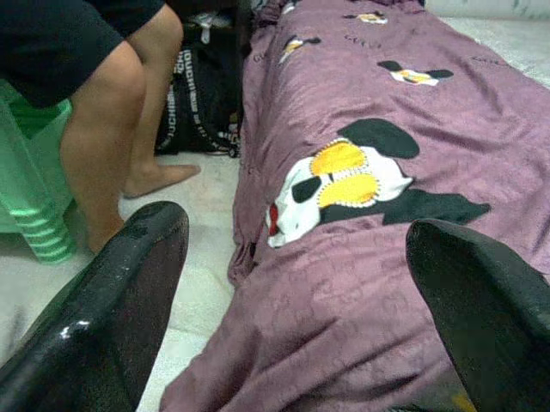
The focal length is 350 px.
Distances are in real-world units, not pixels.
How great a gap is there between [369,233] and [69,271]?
2.591 ft

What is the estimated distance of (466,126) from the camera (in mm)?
506

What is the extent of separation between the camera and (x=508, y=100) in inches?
22.25

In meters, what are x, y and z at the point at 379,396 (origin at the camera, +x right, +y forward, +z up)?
(0.066, 0.220, -0.120)

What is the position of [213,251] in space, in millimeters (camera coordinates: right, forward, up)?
(-158, 880, -111)

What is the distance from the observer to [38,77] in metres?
0.544

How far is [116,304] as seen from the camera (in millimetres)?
59

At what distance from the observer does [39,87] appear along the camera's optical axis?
55.9 centimetres

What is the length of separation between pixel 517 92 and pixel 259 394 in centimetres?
65.3

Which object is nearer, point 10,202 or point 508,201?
point 508,201

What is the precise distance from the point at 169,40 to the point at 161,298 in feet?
2.949

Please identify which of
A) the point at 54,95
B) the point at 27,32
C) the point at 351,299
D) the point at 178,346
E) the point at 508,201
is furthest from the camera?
the point at 178,346

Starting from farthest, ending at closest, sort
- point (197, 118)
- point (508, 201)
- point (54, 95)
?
point (197, 118) → point (54, 95) → point (508, 201)

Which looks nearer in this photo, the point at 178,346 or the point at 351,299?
the point at 351,299

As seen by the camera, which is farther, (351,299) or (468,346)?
(351,299)

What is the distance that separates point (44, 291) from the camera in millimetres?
782

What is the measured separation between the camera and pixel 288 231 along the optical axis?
1.212 feet

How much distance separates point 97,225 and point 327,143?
22.33 inches

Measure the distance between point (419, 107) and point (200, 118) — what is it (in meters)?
0.782

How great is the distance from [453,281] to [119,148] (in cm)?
66.8

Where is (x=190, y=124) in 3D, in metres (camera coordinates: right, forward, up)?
(-0.283, 1.144, 0.273)

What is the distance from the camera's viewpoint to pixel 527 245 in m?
0.234

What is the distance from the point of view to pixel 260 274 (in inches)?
13.07
